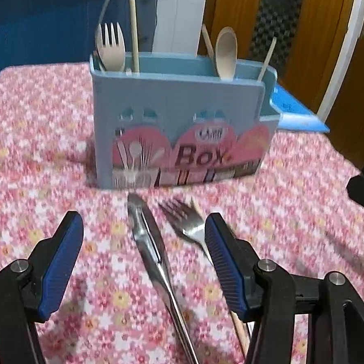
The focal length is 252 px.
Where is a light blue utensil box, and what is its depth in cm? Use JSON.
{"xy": [181, 122], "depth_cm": 19.9}
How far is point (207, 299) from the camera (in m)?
0.16
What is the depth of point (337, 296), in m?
0.05
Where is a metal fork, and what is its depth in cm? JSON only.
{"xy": [185, 226], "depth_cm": 19.7}
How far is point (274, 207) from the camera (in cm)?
22.7
